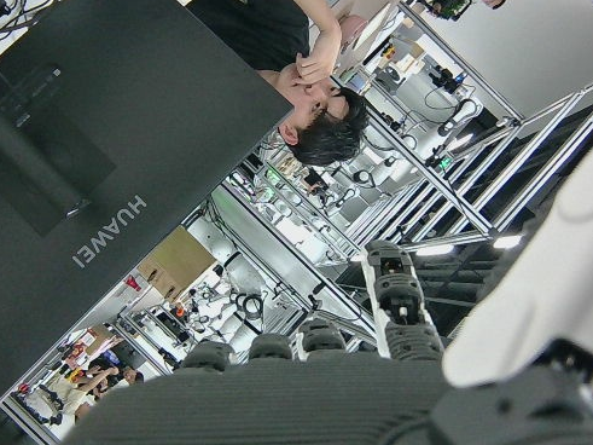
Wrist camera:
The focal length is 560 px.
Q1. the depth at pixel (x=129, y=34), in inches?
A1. 27.5 in.

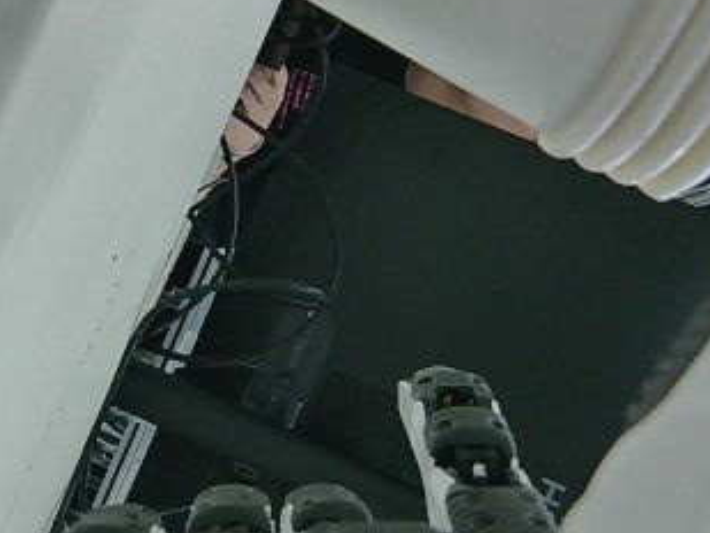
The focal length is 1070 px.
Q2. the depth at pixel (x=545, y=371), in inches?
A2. 29.0 in.

